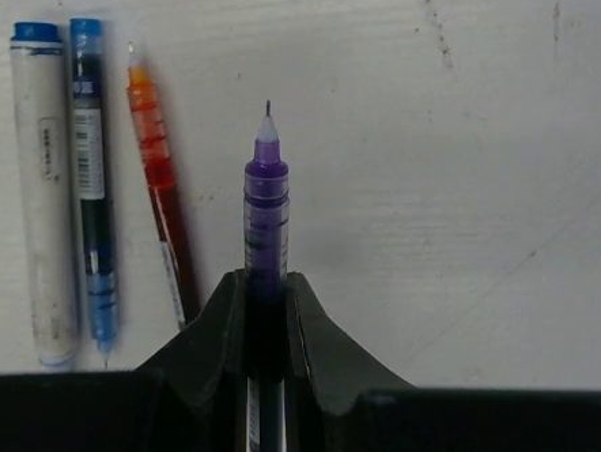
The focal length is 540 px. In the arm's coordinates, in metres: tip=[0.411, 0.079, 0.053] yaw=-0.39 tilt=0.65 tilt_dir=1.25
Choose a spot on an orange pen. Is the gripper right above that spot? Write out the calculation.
Orange pen: pixel (143, 97)
Where the gripper would land: (271, 223)
Offset right in the picture ≈ -0.040 m
Offset up in the picture ≈ 0.043 m
Picture right, in the arm's axes = (cos(yaw), sin(yaw)) = (cos(-0.39), sin(-0.39)) = (0.925, -0.380)
Picture up, in the arm's axes = (-sin(yaw), cos(yaw)) = (0.380, 0.925)
Move = offset right × picture right + offset up × picture up = -0.040 × (0.925, -0.380) + 0.043 × (0.380, 0.925) = (-0.021, 0.055) m
Target = tip + move = (0.411, 0.079) + (-0.021, 0.055) = (0.390, 0.134) m
Distance to move = √((-0.021)² + 0.055²) = 0.059 m
Lined up (within 0.02 m)? 0.059 ≥ 0.02, so no
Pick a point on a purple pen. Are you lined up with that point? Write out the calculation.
Purple pen: pixel (267, 192)
Where the gripper would land: (271, 223)
Offset right in the picture ≈ 0.001 m
Offset up in the picture ≈ 0.023 m
Picture right, in the arm's axes = (cos(yaw), sin(yaw)) = (cos(-0.39), sin(-0.39)) = (0.925, -0.380)
Picture up, in the arm's axes = (-sin(yaw), cos(yaw)) = (0.380, 0.925)
Move = offset right × picture right + offset up × picture up = 0.001 × (0.925, -0.380) + 0.023 × (0.380, 0.925) = (0.010, 0.021) m
Target = tip + move = (0.411, 0.079) + (0.010, 0.021) = (0.421, 0.100) m
Distance to move = √(0.010² + 0.021²) = 0.023 m
Lined up (within 0.02 m)? 0.023 ≥ 0.02, so no
